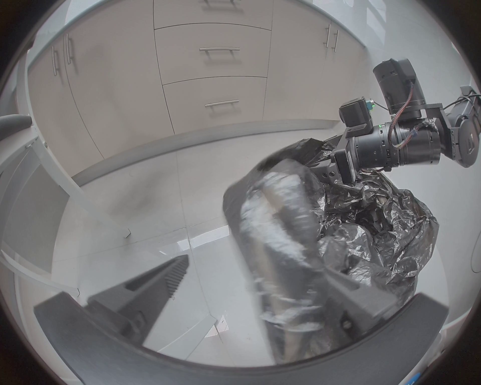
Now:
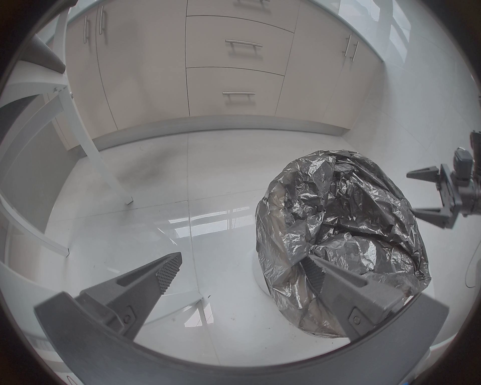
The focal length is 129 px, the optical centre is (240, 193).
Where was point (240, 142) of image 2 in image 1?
[230, 154]
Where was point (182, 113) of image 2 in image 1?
[166, 132]
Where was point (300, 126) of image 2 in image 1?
[289, 126]
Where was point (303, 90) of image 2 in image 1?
[288, 89]
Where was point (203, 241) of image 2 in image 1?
[208, 268]
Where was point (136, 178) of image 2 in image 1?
[130, 208]
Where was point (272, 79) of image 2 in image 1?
[255, 83]
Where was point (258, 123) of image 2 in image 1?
[246, 130]
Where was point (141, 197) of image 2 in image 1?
[138, 229]
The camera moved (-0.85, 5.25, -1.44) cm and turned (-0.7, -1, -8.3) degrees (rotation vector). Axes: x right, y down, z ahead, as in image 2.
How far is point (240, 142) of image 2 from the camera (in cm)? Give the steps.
Same point in image 1: (230, 154)
Lens distortion: small
Without the rotation = (230, 154) rotated by (0.7, 1, 8.3) degrees = (238, 151)
Disparity in y = 151 - 142 = 9 px, too small to triangulate
Depth ≈ 63.0 cm
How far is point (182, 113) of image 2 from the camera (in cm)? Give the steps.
Same point in image 1: (166, 132)
Lens distortion: too large to triangulate
Depth ≈ 51.6 cm
